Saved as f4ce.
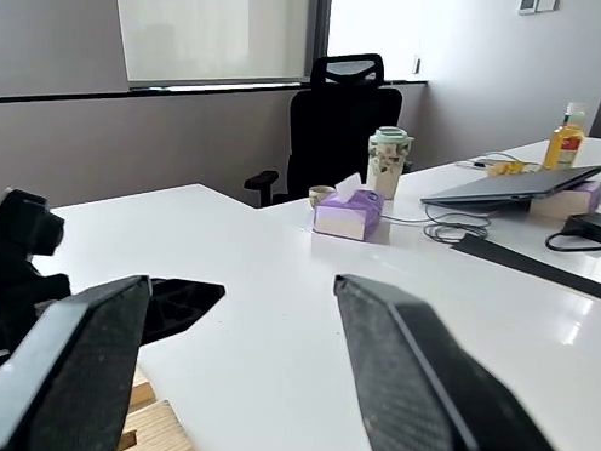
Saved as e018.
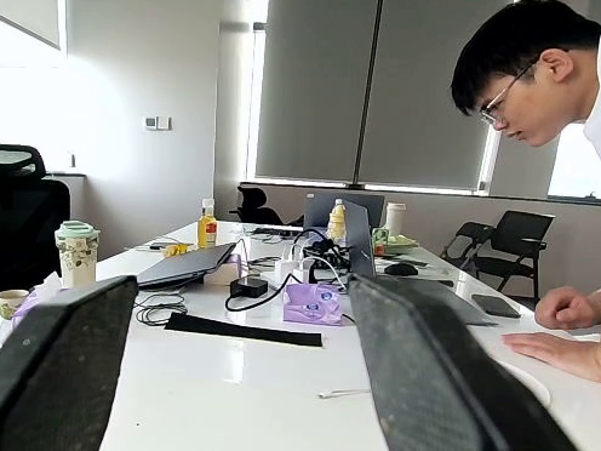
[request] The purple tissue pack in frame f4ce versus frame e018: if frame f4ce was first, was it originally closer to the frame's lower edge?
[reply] no
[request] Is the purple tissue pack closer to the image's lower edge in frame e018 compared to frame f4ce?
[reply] yes
